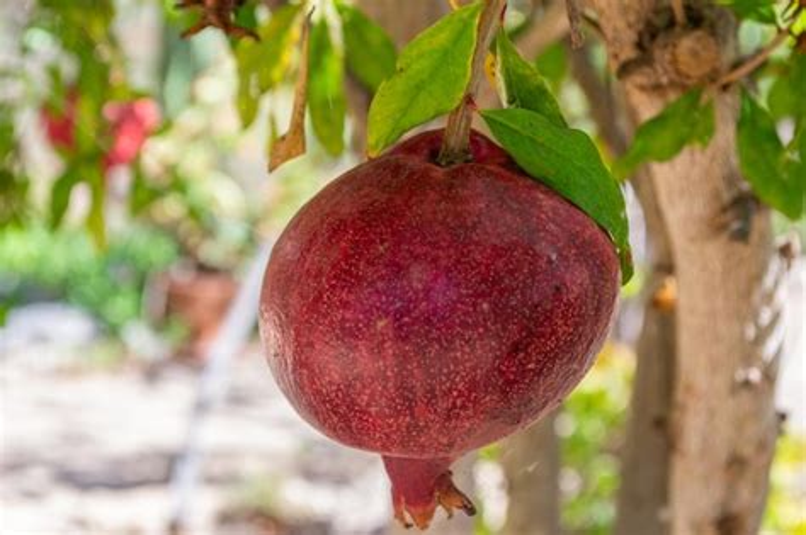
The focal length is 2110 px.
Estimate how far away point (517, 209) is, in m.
0.538
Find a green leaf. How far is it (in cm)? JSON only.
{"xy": [565, 170], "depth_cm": 56.1}
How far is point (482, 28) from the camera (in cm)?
55.8
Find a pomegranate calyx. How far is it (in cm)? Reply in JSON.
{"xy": [424, 489], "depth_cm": 57.0}
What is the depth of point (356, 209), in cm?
54.1
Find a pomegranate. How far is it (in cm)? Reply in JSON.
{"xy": [434, 311], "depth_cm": 52.4}
